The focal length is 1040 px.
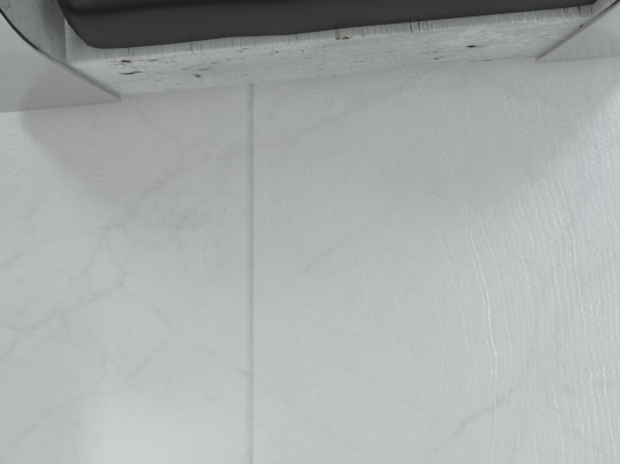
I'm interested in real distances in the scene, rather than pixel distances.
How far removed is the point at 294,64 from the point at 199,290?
342 mm

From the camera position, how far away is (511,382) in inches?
52.5

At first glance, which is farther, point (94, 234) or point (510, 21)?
point (94, 234)

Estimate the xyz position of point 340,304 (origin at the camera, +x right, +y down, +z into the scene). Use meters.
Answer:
(0.04, 0.09, 1.33)

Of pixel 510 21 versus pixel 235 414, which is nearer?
pixel 510 21

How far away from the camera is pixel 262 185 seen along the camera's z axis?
1331 mm

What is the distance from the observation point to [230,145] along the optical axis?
1.33m

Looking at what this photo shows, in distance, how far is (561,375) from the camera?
4.37ft

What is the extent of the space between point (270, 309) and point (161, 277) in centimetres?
14

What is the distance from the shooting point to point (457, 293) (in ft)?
4.37

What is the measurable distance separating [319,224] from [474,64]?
11.3 inches

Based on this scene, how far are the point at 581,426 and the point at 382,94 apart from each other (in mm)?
493

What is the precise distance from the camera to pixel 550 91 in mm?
1325

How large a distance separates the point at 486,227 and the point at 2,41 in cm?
69

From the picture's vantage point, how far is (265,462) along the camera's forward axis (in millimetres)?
1339

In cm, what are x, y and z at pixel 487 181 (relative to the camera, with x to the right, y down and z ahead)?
(23, -6, 133)

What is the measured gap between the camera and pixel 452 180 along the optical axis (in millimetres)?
1329

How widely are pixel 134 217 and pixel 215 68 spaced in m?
0.28

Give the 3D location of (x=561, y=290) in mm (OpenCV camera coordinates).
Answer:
(321, 75, 1331)

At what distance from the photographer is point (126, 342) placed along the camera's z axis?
134 cm
